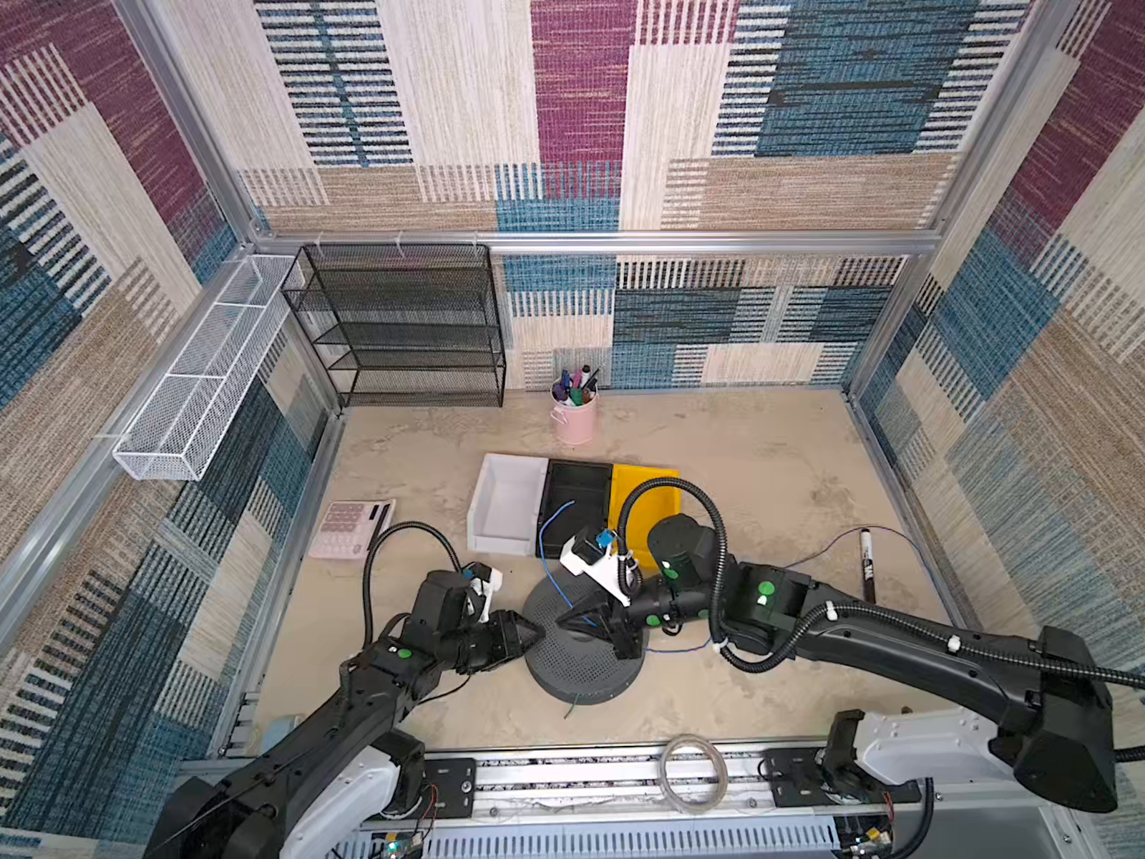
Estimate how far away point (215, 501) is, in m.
0.854
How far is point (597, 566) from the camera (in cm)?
59.3
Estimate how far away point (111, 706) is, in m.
0.654
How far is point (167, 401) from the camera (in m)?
0.724
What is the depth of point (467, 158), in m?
0.872
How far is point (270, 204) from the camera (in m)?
0.923
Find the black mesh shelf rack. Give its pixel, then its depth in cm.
(396, 325), 112.8 cm
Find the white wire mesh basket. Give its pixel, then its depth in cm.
(176, 435), 71.2 cm
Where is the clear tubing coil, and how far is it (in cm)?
(685, 807), 70.9 cm
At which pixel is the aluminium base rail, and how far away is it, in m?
(718, 804), 0.722 m
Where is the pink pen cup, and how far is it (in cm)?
(577, 425), 110.4 cm
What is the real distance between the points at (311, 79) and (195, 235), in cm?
29.3
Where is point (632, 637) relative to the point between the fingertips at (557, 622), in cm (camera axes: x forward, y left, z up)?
-6.5, -8.5, 0.5
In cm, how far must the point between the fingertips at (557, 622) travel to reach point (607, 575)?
11.5
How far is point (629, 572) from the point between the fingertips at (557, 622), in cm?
12.6
